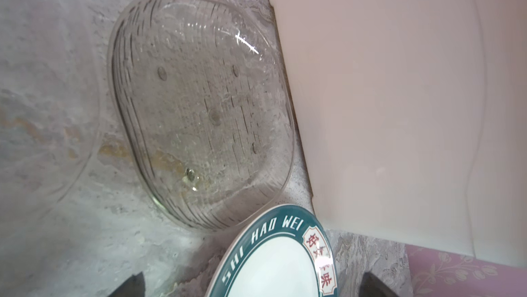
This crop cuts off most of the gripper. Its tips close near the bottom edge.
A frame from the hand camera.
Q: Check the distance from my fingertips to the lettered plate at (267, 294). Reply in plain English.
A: The straight-line distance between the gripper tips and the lettered plate at (267, 294) is 11.1 centimetres.
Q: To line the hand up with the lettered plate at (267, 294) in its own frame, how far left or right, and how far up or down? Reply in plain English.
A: To center the lettered plate at (267, 294) on the tool axis, the gripper moves 1.3 centimetres right and 9.3 centimetres down.
